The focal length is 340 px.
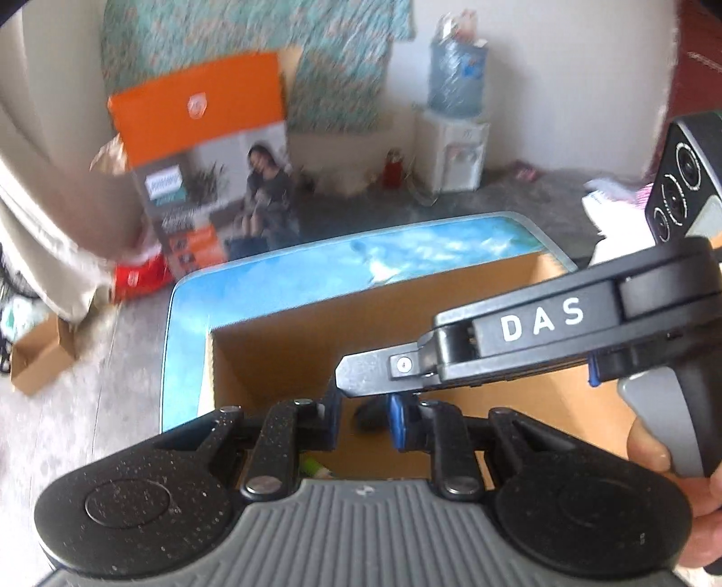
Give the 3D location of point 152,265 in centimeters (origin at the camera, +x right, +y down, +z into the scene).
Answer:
(-74.2, -15.0, 102.0)

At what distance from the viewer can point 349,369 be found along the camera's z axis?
0.431 feet

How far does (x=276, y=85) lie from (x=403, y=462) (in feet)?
2.791

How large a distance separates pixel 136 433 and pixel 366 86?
5.298ft

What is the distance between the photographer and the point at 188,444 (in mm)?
75

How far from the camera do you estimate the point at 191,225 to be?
0.884m

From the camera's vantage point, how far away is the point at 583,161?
177.9 cm

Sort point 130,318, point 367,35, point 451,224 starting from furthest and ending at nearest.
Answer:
point 367,35 → point 130,318 → point 451,224

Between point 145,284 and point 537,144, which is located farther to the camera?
point 537,144

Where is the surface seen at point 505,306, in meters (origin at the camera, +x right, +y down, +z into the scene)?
(0.032, 0.000, 0.072)

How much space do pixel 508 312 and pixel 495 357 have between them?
0.035 ft

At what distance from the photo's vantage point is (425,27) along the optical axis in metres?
1.123

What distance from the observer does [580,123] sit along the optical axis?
1.566m

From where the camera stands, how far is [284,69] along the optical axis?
70.3cm

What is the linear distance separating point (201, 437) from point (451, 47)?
5.076 feet

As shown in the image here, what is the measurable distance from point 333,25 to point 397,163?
0.733 meters

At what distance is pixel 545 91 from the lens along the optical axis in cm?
140.2

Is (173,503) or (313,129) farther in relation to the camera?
(313,129)

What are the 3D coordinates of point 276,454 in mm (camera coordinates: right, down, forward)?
(-20, 33, 70)

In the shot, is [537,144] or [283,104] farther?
[537,144]

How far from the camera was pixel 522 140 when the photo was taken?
162.4 cm

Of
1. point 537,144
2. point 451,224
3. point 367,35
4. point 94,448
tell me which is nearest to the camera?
point 451,224

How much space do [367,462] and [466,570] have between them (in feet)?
0.832
